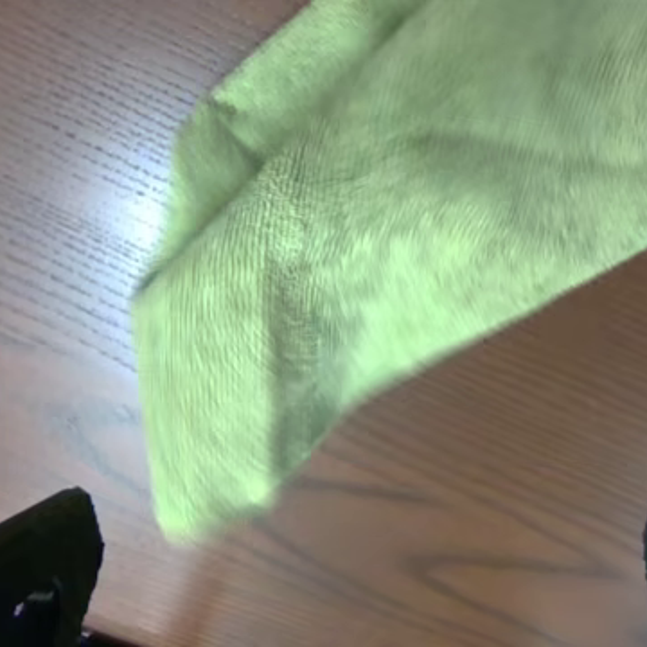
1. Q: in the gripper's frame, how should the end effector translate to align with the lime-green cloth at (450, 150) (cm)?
Right 2.7 centimetres, up 4.4 centimetres.
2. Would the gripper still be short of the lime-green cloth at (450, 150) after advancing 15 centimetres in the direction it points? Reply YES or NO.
NO.
